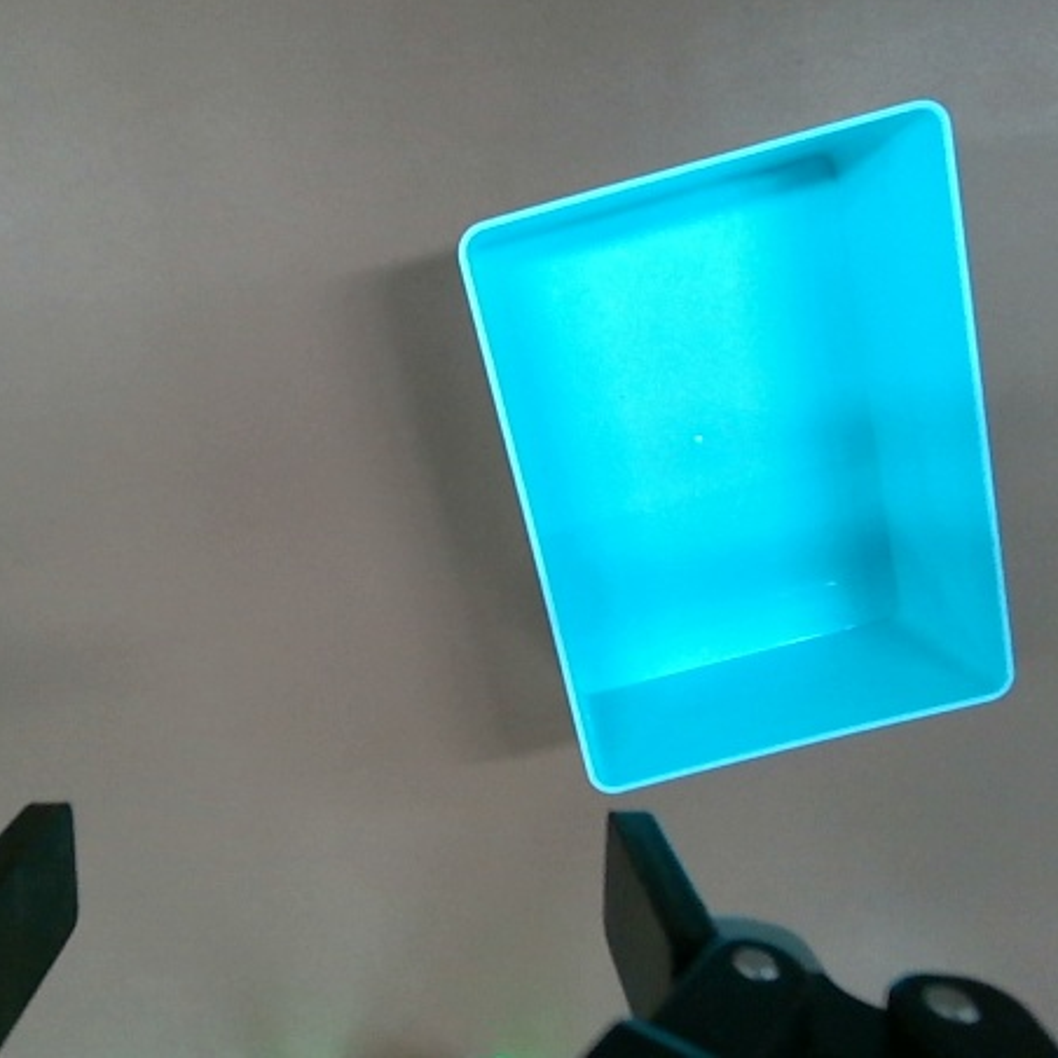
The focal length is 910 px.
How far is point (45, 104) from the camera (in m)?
0.52
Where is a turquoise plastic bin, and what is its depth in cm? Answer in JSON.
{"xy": [726, 342], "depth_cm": 54.8}
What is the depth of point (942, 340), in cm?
47.0
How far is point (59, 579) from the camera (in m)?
0.58
